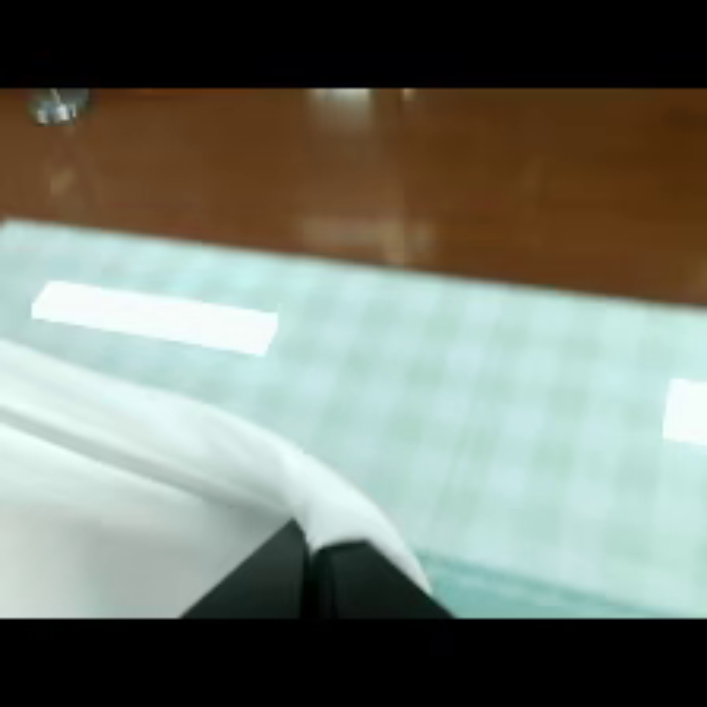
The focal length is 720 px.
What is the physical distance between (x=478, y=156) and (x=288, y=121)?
12.02 inches

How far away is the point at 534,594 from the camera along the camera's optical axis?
0.64 meters

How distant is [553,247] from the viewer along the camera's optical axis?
2.890 feet

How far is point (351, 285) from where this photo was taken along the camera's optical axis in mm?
907

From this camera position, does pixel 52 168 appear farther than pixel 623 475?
Yes

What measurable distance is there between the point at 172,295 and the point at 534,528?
541 mm

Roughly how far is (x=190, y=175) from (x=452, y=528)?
2.221 ft

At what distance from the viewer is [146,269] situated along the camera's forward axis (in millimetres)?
986

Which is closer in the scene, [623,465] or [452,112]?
[623,465]

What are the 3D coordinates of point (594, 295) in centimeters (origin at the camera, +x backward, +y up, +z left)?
(-83.0, 11.2, -33.0)

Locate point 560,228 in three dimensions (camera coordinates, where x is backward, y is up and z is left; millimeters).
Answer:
(-896, 203, -313)

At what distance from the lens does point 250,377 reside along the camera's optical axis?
84.9 cm

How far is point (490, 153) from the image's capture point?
1.00 m

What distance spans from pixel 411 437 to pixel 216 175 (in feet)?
1.78

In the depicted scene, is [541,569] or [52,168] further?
[52,168]

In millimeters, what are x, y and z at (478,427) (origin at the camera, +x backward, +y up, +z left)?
(-756, -36, -179)

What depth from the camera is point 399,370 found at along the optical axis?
32.19 inches

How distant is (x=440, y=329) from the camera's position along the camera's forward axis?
84.3 centimetres

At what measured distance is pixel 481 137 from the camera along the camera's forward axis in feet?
3.35

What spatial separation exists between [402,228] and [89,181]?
1.659 ft

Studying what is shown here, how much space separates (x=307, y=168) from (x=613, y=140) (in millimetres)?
416
